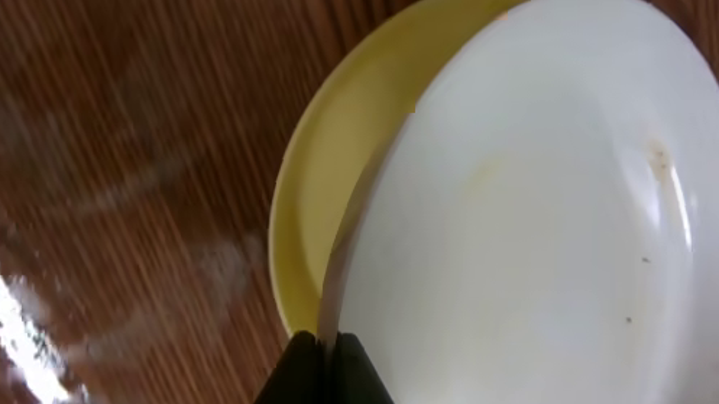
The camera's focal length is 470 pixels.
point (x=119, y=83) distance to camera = 15.8 cm
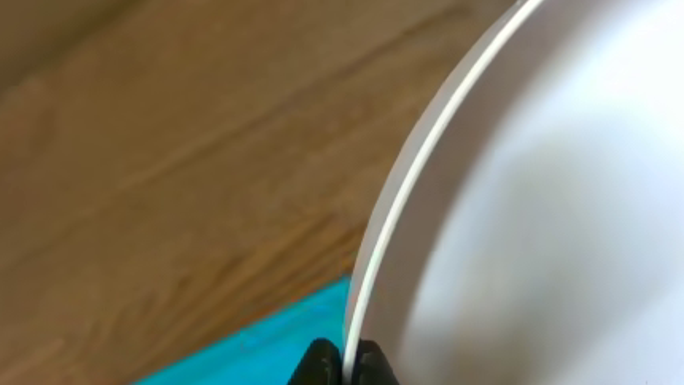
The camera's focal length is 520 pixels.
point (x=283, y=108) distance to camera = 37.9 cm
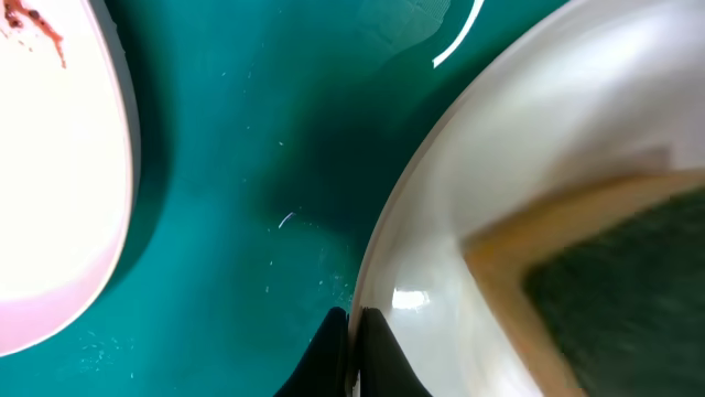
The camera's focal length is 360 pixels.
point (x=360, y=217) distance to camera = 11.6 cm
